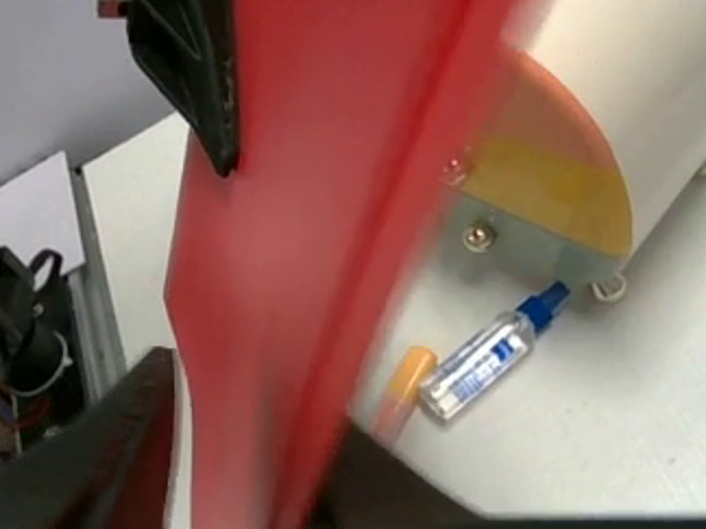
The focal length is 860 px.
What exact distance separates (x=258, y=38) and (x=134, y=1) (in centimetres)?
9.0

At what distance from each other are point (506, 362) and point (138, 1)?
390 millimetres

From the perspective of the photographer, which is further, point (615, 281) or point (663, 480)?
point (615, 281)

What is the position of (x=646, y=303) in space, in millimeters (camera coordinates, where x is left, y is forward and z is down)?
(-202, 615, 27)

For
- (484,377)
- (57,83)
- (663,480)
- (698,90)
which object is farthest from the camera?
(57,83)

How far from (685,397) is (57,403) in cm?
50.5

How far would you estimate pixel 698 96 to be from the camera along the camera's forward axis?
19.89 inches

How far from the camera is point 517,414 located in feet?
1.967

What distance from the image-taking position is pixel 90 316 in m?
0.799

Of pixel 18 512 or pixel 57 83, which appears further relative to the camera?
pixel 57 83

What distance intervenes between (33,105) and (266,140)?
2.544 feet

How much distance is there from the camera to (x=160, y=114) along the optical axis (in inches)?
38.49

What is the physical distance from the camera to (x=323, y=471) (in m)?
0.094

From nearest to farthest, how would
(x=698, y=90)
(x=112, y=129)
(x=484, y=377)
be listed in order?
(x=698, y=90) → (x=484, y=377) → (x=112, y=129)

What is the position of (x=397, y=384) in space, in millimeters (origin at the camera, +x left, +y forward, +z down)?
(-31, 626, 87)

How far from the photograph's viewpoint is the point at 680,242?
63.3cm

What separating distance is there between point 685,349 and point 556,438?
10.3 cm

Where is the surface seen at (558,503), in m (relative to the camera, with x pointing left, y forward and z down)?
(-0.130, 0.555, 0.152)

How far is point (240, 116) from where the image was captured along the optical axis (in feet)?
0.897

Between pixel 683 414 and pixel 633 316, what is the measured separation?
3.14 inches

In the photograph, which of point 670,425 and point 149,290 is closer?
point 670,425

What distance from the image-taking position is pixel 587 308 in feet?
2.059

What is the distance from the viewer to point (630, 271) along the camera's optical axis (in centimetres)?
63.4
